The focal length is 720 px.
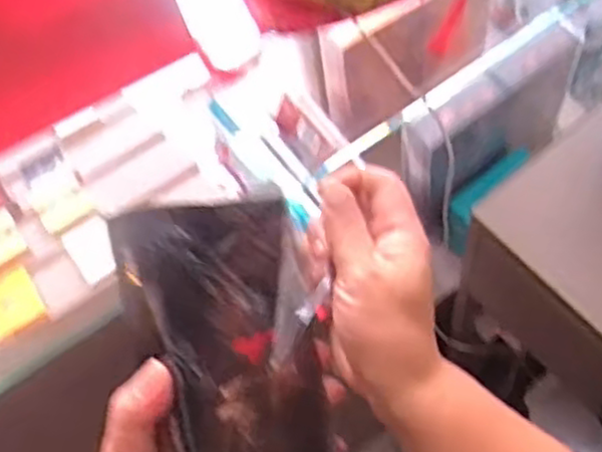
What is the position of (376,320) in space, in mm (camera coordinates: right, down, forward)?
(40, 50, 370)

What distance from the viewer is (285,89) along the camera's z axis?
1.098 meters

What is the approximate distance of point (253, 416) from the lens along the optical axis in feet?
1.204

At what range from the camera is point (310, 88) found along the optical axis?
1.103 m

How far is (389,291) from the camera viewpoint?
370mm

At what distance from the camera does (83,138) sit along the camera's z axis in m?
1.006

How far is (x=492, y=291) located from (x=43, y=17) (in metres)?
0.518

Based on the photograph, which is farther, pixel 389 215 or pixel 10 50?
pixel 10 50

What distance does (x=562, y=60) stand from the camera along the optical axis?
0.957 meters

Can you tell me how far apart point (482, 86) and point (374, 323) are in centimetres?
61.6

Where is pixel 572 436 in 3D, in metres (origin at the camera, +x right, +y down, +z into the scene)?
(0.467, 0.362, 1.154)

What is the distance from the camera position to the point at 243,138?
3.446 feet

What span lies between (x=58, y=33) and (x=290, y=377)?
0.970 ft

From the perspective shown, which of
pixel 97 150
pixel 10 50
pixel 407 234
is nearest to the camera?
pixel 407 234

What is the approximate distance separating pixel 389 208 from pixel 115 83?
283 mm

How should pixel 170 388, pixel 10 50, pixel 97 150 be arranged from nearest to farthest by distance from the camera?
pixel 170 388, pixel 10 50, pixel 97 150

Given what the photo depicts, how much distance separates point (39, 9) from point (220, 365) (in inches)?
11.33

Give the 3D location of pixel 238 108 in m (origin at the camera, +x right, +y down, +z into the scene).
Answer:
(-0.081, -0.161, 1.065)

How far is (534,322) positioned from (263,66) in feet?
1.925

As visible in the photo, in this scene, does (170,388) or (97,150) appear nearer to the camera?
(170,388)

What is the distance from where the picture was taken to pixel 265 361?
37.9cm

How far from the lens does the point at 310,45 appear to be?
3.567 feet
